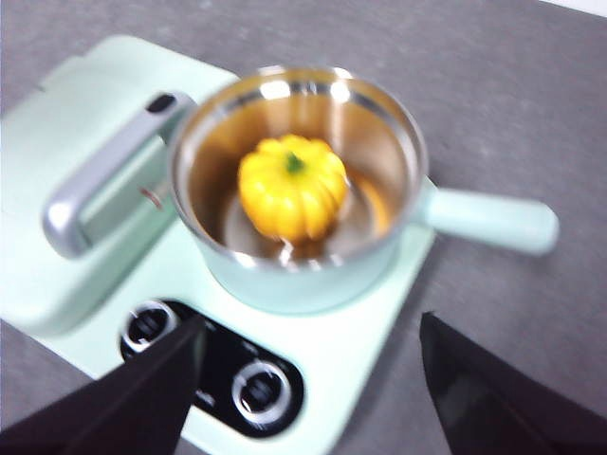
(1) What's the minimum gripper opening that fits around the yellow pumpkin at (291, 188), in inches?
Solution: ~3.0 inches
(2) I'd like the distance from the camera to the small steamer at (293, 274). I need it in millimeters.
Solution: ~230 millimeters
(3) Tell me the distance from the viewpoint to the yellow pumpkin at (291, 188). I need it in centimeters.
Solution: ~29.0 centimeters
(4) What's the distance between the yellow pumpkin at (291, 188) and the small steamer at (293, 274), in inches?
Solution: ~3.1 inches
